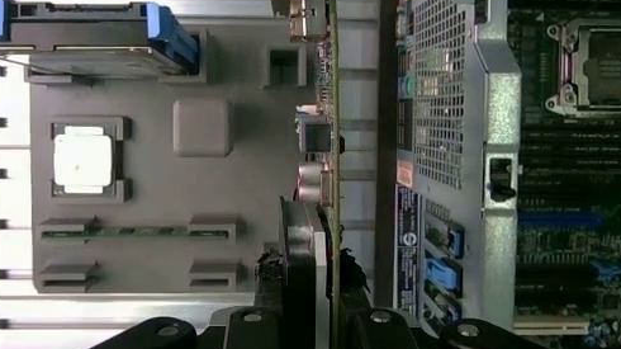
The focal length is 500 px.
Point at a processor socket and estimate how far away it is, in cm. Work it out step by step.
Pixel: (612, 60)
Edges: (609, 117), (612, 19)
Size in pixels = sqrt((612 - 609)^2 + (117 - 19)^2) = 98 px
Real size ≈ 7.5 cm
Depth = focal length * real size / size in pixels = 500 * 7.5 / 98 = 38.3 cm
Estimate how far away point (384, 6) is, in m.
0.38
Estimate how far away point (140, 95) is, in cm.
38.3
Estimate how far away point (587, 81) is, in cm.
37.6
